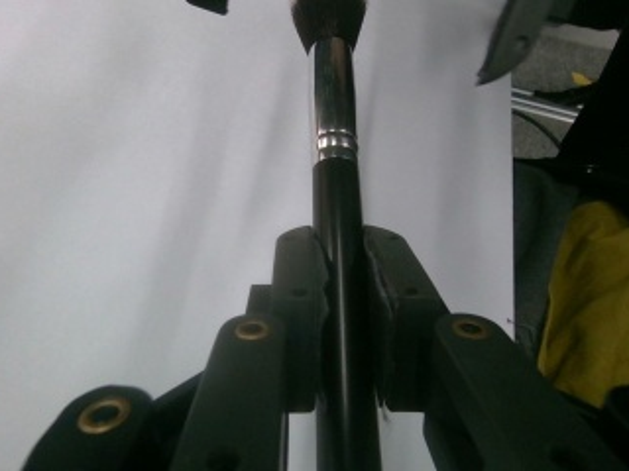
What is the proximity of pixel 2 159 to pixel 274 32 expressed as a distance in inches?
6.38

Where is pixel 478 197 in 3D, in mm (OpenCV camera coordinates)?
(83, -19, 219)

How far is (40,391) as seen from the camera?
14.5 centimetres

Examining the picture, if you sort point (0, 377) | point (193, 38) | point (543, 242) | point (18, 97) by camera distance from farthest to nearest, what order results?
point (543, 242) > point (193, 38) > point (18, 97) > point (0, 377)

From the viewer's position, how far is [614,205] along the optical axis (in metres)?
0.32

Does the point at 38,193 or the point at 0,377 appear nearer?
the point at 0,377

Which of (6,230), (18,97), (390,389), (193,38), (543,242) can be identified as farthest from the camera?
(543,242)

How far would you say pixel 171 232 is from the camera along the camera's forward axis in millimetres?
183

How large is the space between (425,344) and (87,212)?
0.16m

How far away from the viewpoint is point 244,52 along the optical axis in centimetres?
24.3

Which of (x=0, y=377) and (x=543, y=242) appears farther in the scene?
(x=543, y=242)

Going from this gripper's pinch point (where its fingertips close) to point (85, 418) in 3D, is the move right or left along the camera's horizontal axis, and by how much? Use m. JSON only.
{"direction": "left", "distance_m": 0.035}

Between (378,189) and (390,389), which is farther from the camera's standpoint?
(378,189)

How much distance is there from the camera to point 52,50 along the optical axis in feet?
0.73

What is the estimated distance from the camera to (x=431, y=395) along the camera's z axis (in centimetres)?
7.0

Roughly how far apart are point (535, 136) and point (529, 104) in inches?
3.36

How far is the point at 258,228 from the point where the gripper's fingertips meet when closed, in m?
0.08

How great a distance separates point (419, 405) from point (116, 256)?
0.14 metres

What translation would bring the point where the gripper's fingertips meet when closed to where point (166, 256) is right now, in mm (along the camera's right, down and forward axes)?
(-68, 1, 63)

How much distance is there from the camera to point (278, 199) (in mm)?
200

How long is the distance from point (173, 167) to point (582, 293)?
0.26 meters

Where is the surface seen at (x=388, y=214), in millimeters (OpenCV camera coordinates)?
(35, -10, 205)

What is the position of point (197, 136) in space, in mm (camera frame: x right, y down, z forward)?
(-58, -49, 209)

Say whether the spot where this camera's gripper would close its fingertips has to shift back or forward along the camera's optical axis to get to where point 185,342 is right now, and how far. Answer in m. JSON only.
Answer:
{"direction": "forward", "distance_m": 0.048}

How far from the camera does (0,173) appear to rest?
183 mm

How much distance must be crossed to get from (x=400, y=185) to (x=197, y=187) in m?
0.10

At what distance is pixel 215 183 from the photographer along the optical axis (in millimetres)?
198
